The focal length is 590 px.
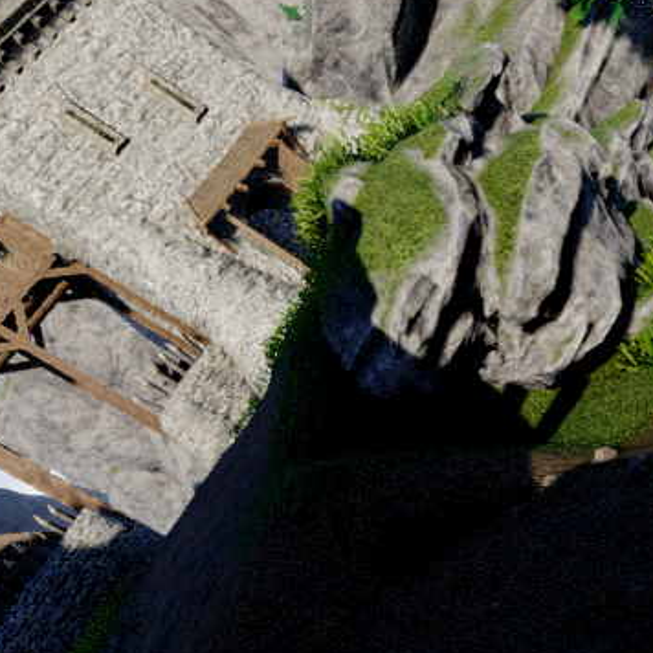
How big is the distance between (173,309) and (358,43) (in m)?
18.1

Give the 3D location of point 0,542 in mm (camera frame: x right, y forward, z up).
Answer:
(-16620, 30895, -11286)

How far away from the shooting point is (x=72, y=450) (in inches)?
3143

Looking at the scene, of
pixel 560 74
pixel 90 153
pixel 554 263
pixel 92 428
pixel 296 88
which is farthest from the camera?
pixel 92 428

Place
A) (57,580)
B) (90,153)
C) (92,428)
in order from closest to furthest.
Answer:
(57,580) < (90,153) < (92,428)

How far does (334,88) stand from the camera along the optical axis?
3426 cm

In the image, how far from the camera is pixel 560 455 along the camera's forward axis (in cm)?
737

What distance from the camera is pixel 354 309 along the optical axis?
9.33 meters

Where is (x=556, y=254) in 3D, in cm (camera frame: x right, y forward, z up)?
(341, 854, 103)

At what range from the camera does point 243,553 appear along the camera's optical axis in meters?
8.19

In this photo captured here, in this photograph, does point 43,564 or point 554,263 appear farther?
point 43,564

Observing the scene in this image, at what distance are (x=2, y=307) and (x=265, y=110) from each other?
12.9m

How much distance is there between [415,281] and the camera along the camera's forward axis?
859 centimetres

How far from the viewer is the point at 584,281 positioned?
29.5 feet

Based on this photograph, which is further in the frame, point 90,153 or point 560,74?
point 560,74

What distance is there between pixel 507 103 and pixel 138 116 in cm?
1619

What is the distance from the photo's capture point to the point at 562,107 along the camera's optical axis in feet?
86.8

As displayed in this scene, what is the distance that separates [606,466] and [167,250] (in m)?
18.9

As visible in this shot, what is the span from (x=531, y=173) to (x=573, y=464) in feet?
15.1

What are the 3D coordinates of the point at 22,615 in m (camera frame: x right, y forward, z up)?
(-10.32, 20.14, -9.99)

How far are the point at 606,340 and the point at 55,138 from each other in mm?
21067

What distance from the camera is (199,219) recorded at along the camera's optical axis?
22.8 metres
